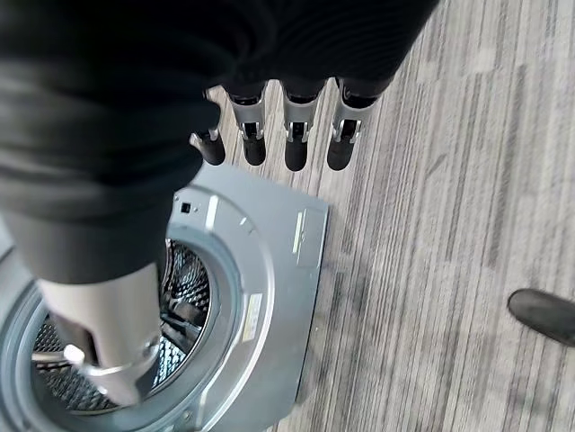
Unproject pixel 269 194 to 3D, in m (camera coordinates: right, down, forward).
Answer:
(-0.012, -0.066, 0.541)

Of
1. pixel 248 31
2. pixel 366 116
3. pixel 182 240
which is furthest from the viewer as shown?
pixel 182 240

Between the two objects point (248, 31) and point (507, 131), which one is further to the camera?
point (507, 131)

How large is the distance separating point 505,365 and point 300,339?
382mm

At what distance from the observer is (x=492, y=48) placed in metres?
0.546

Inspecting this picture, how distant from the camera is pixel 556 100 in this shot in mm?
482

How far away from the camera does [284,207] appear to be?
57.7cm

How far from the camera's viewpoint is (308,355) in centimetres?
72.0

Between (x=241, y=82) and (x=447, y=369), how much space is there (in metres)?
0.641

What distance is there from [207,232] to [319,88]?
0.373 metres

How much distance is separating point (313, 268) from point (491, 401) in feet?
1.296

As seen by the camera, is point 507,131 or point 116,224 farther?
point 507,131

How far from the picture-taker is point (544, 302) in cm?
45.9

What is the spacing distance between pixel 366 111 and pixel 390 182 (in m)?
0.562

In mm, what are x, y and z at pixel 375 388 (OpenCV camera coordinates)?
(216, 341, 614)

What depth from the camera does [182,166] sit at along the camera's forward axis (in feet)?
0.226

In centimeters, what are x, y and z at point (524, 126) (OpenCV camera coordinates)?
(44.3, -18.3, 50.6)

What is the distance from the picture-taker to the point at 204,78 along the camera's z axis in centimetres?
6.2

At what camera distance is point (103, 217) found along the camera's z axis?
0.058m

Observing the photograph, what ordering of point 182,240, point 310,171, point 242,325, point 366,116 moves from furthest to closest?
point 310,171, point 242,325, point 182,240, point 366,116

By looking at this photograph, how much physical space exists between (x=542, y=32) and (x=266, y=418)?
36.38 inches

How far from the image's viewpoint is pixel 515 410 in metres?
0.468

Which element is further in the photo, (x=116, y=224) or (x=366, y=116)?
(x=366, y=116)
